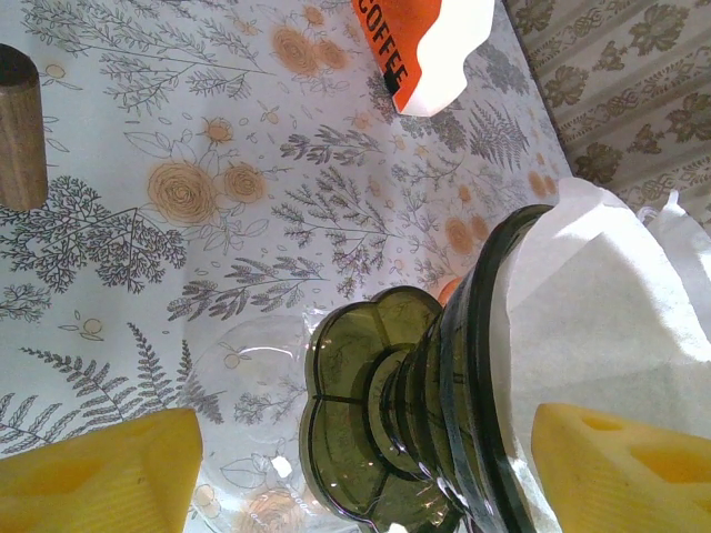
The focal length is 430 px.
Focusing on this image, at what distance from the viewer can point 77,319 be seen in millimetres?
203

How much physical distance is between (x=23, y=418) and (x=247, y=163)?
185 mm

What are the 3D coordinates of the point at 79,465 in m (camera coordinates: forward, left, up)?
(0.071, 0.046, -0.033)

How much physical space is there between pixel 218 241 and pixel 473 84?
1.381ft

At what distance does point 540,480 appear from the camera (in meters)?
0.090

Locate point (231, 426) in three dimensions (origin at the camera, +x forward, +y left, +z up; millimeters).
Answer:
(233, 69, -86)

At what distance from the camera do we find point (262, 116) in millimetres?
312

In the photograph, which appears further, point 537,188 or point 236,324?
point 537,188

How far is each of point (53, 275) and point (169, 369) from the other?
7.0 cm

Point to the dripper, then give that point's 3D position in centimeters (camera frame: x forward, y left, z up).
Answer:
(444, 423), at (9.4, -1.9, -3.4)

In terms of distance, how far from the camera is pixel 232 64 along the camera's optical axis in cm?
30.9

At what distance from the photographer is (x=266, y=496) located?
0.765 ft

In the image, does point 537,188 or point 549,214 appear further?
point 537,188

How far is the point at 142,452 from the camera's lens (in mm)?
71

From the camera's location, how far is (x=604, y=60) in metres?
0.664

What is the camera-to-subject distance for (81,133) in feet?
0.753

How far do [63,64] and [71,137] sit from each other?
0.044 m

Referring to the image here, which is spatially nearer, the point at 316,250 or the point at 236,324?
the point at 236,324

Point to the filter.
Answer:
(606,322)
